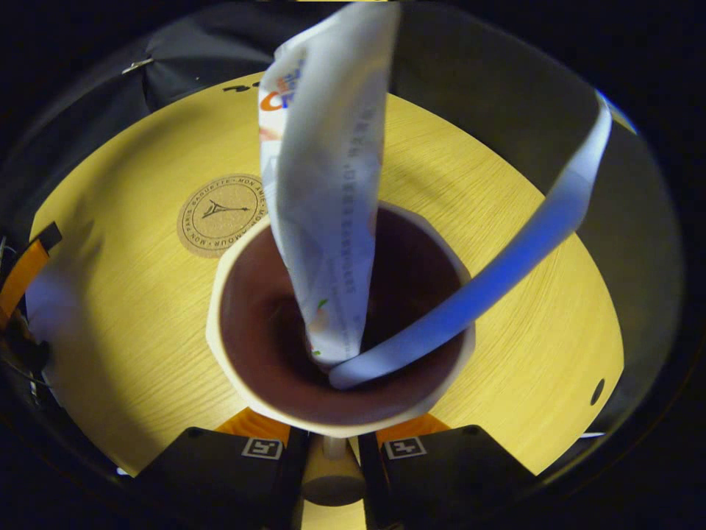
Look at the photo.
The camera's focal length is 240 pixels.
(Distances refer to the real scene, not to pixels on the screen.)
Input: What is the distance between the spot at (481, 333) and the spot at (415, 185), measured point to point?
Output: around 15.9 cm
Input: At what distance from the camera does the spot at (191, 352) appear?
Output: around 13.0 cm
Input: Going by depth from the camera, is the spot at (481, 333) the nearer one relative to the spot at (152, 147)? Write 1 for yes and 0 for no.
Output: 1
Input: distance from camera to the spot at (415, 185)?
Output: around 20.8 cm
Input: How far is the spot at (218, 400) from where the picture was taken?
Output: around 12.0 cm
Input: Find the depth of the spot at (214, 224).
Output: around 17.1 cm
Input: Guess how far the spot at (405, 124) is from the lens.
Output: around 25.5 cm
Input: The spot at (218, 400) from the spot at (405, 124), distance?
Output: around 38.2 cm
